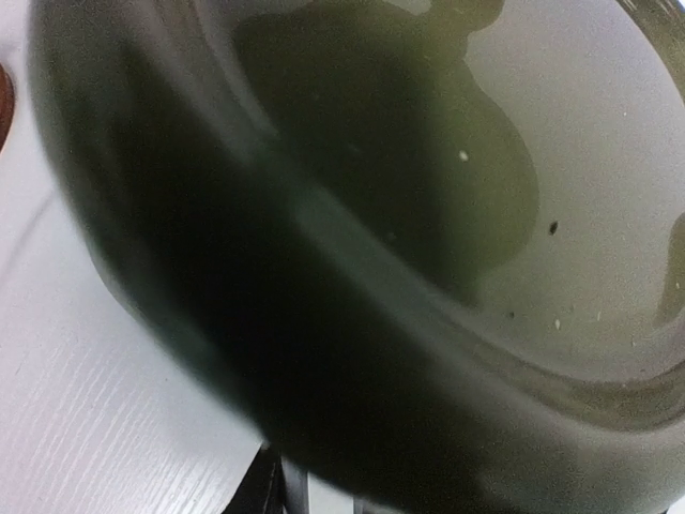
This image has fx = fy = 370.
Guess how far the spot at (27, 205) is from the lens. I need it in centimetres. 13.6 centimetres
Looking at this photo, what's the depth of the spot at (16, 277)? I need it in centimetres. 12.9 centimetres
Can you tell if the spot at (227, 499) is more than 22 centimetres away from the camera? no
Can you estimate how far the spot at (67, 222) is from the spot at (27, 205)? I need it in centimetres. 2.8 centimetres
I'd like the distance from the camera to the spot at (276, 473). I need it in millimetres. 71 millimetres
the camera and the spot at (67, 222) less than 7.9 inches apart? yes
